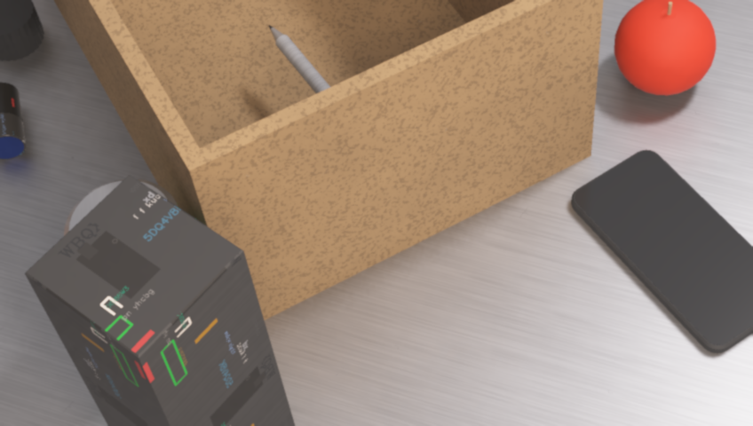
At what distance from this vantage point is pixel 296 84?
968 millimetres

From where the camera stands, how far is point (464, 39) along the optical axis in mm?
757

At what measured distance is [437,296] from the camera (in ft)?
2.83

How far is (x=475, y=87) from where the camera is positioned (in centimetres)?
79.3

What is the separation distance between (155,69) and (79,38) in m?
0.06

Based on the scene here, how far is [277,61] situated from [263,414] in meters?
0.32

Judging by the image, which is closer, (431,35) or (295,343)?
(295,343)

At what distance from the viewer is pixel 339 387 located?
832 mm

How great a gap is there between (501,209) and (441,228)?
0.138ft

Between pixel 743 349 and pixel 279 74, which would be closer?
pixel 743 349

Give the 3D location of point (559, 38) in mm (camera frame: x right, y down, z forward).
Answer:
(107, -102, 799)

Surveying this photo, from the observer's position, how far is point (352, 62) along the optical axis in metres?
0.97

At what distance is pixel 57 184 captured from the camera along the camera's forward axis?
0.94 meters

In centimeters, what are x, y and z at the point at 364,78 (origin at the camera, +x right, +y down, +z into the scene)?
(-0.7, -7.3, 74.7)

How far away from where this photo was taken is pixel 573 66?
2.713 ft

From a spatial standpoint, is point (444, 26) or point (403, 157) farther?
point (444, 26)

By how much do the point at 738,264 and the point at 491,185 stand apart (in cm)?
16.1
